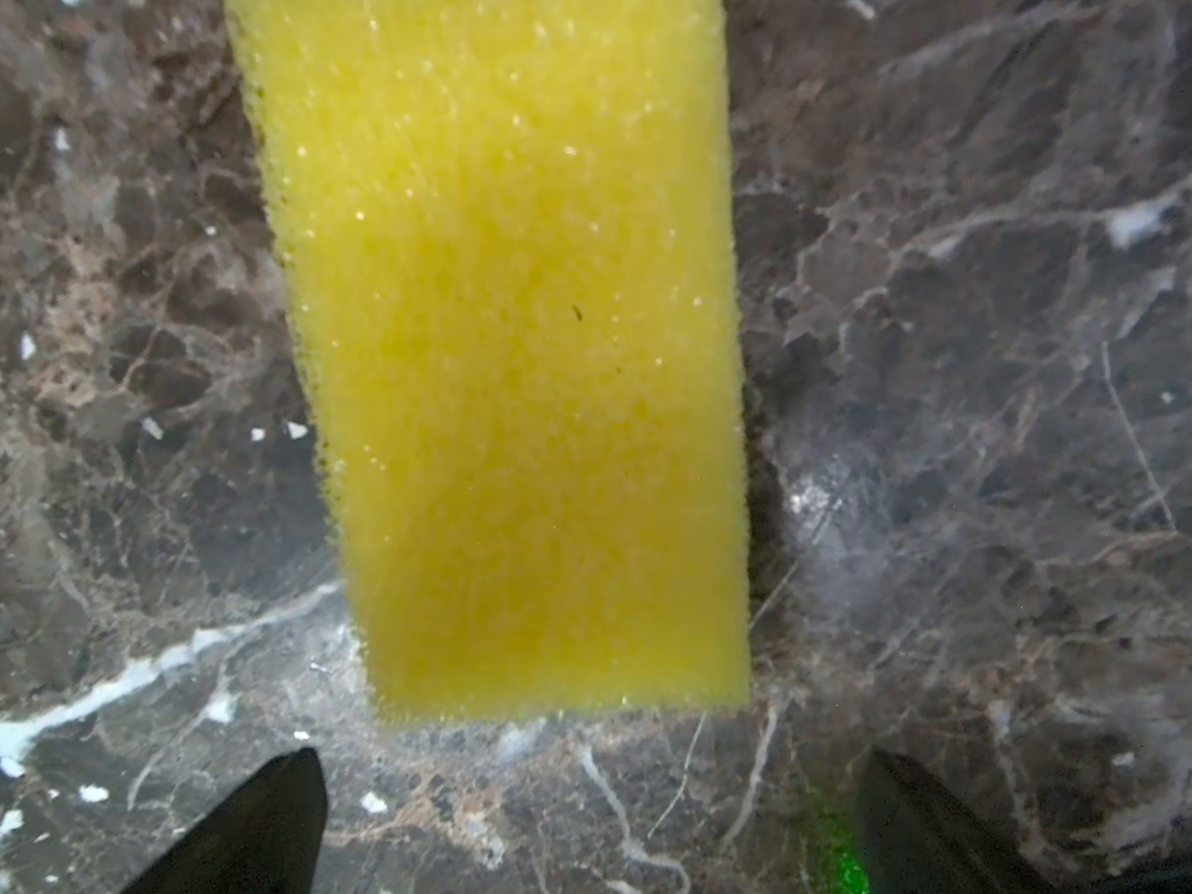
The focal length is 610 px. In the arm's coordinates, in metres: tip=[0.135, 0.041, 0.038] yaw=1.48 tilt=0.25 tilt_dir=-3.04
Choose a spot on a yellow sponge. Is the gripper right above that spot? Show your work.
Yellow sponge: at (483, 71)
Where the gripper would land: (596, 657)
Offset right in the picture ≈ -0.022 m
Offset up in the picture ≈ 0.104 m
Picture right, in the arm's axes = (cos(yaw), sin(yaw)) = (cos(1.48), sin(1.48)) = (0.091, 0.996)
Picture up, in the arm's axes = (-sin(yaw), cos(yaw)) = (-0.996, 0.091)
Move = offset right × picture right + offset up × picture up = -0.022 × (0.091, 0.996) + 0.104 × (-0.996, 0.091) = (-0.106, -0.012) m
New position = tip + move = (0.135, 0.041) + (-0.106, -0.012) = (0.029, 0.029) m
Length of the move = √((-0.106)² + (-0.012)²) = 0.107 m
Lined up (within 0.02 m)? 0.107 ≥ 0.02, so no
